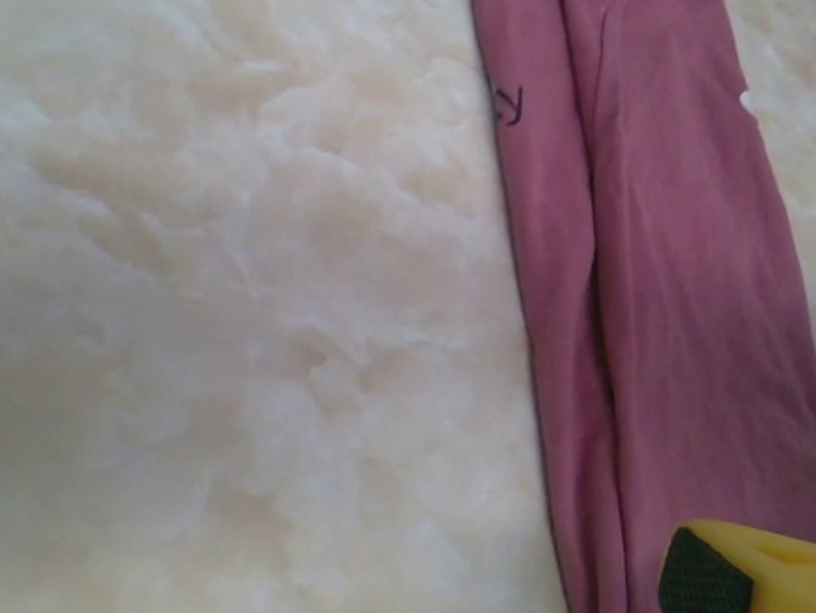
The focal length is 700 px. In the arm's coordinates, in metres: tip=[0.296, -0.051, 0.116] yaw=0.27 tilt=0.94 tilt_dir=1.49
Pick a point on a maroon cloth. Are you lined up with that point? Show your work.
Maroon cloth: at (684, 405)
Spot straight below the gripper: (146, 570)
Error right in the picture ≈ 0.206 m
Error up in the picture ≈ 0.064 m
Picture right, in the arm's axes = (cos(yaw), sin(yaw)) = (cos(0.27), sin(0.27)) = (0.964, 0.267)
Picture up, in the arm's axes = (-sin(yaw), cos(yaw)) = (-0.267, 0.964)
Move = error right × picture right + error up × picture up = 0.206 × (0.964, 0.267) + 0.064 × (-0.267, 0.964) = (0.181, 0.117) m
New position = tip + move = (0.296, -0.051) + (0.181, 0.117) = (0.477, 0.066) m
Length of the move = √(0.181² + 0.117²) = 0.216 m
Lined up (within 0.02 m)? 0.216 ≥ 0.02, so no
